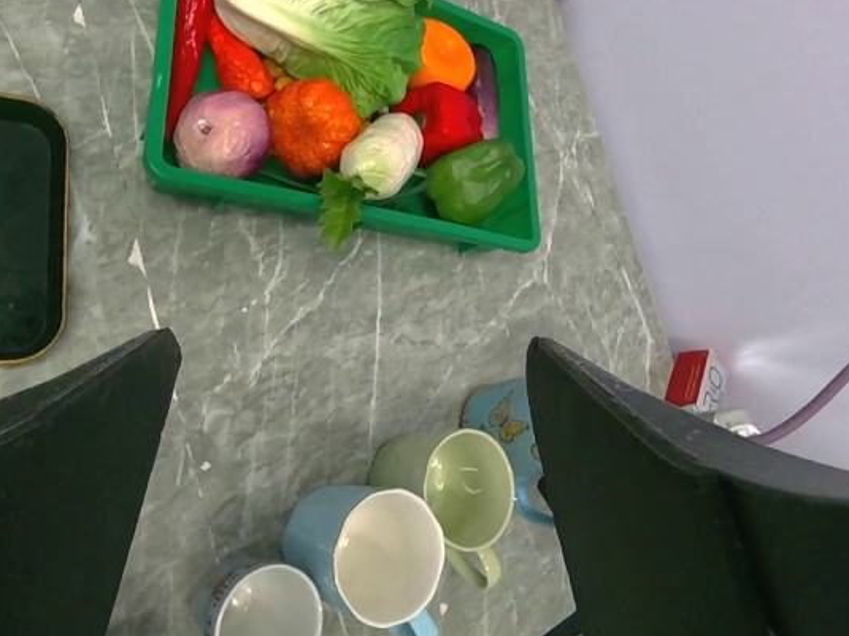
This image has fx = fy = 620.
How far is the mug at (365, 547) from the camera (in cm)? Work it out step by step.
True size ≈ 11.2 cm
Opposite edges: (292, 514), (437, 581)
Apparent size = sqrt((437 - 292)^2 + (581 - 514)^2) = 160 px
Depth = focal length * true size / apparent size = 620 * 11.2 / 160 = 43.4 cm
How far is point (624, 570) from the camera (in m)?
0.091
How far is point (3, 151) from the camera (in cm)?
42.6
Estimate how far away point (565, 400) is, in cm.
11.9
